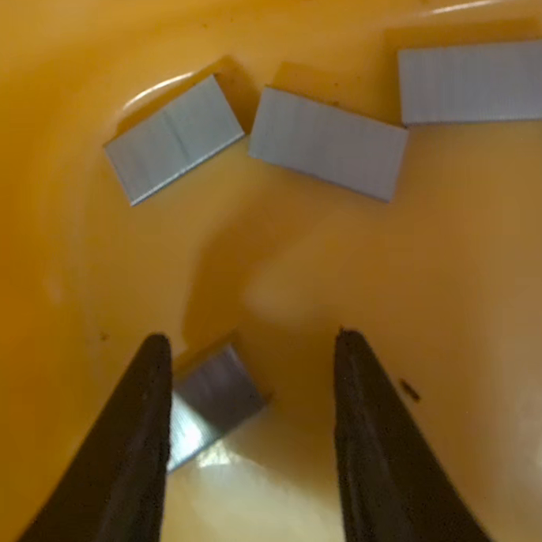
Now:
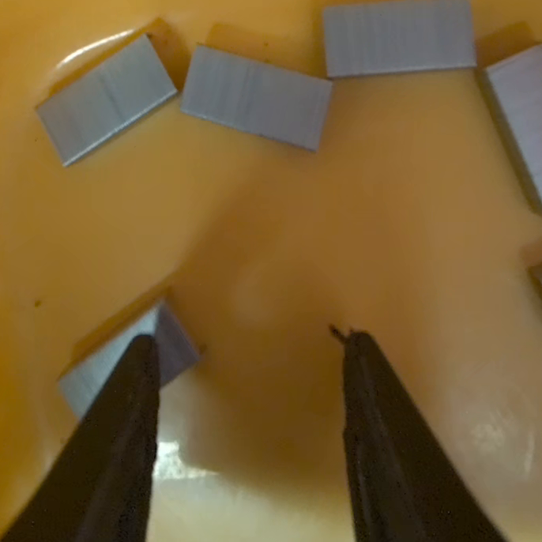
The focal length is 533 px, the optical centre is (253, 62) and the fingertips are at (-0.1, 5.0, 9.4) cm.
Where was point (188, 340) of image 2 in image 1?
[253, 386]
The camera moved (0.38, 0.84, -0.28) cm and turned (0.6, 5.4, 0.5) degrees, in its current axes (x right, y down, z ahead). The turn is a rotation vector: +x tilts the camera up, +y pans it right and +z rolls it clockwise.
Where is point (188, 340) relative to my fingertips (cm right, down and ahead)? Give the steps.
Same point in image 1: (253, 386)
Lens distortion: small
Without the rotation = (253, 386) rotated by (-0.6, -5.4, -0.5) degrees = (205, 395)
Parallax in y = 395 - 340 = 55 px
Pixels from centre = 395 - 62 = 333 px
Depth = (focal length · move down - pixels from centre · move ahead) / parallax = (533 · 0.84 - 333 · (-0.28)) / 55 = (447.72 - (-93.24)) / 55 = 540.96 / 55 = 9.8 cm
Right of the camera ≈ -1.2 cm
Down from the camera ≈ 4.8 cm
Offset = (right, down, depth) - fingertips = (-1.2, 4.8, 9.8) - (-0.1, 5.0, 9.4) = (-1.1, -0.2, 0.4) cm
Between the fingers? yes
